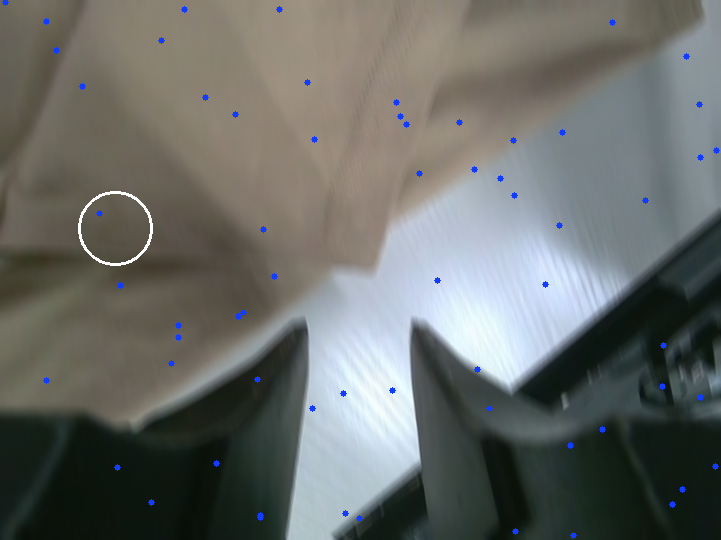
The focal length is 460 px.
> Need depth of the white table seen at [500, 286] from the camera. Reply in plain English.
20.2 cm or so.
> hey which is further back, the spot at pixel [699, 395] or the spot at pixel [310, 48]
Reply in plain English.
The spot at pixel [699, 395].
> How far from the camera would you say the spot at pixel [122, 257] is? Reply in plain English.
I'd estimate 13.7 cm.
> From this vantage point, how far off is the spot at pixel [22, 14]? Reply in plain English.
Around 10.3 cm.
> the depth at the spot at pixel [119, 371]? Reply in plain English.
Approximately 14.3 cm.
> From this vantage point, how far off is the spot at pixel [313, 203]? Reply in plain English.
About 14.3 cm from the camera.
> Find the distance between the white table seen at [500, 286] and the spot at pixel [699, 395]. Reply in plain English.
About 20.5 cm, straight-line.
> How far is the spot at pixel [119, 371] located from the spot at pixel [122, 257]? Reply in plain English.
About 3.7 cm.
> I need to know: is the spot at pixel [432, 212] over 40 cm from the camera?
no
